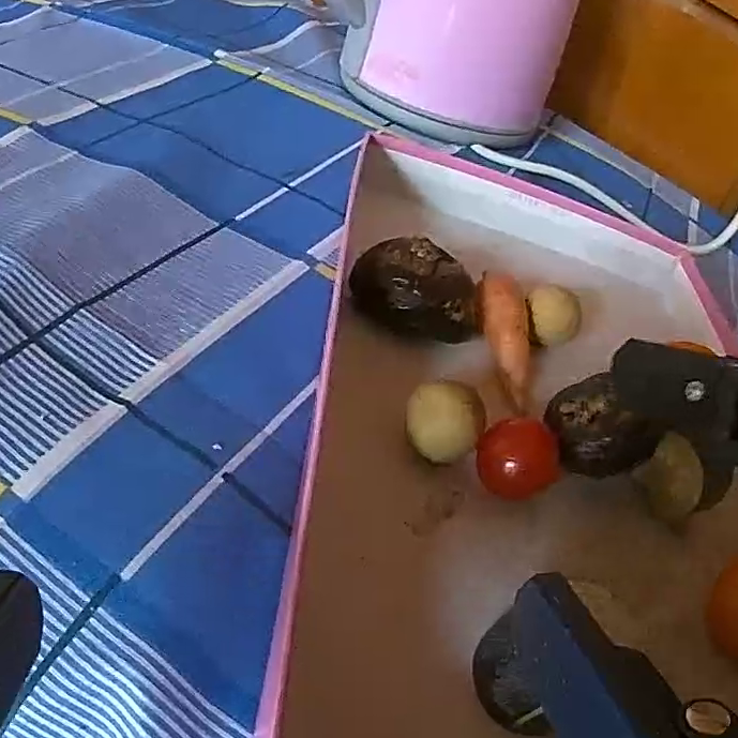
Q1. Moving the dark fruit chunk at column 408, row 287 and the pink kettle only sideways so that one eclipses the other as seen from the camera, which gets eclipsed, the pink kettle or the dark fruit chunk?
A1. the pink kettle

Q2. Rotating the picture 90 degrees counterclockwise, which would sit farther left, the pink kettle or the carrot?
A2. the pink kettle

Q3. Looking from the bottom of the picture upward, is the pink kettle seen later than the dark fruit chunk?
A3. yes

Q4. After a horizontal flip of this frame, like a selfie preview, where would the carrot appear: right or left?
A4. left

Q5. Is a small rightward camera yaw a good way to centre the carrot?
A5. yes

Q6. Would the lens need a shorter focus distance for the pink kettle than for the dark fruit chunk?
A6. no

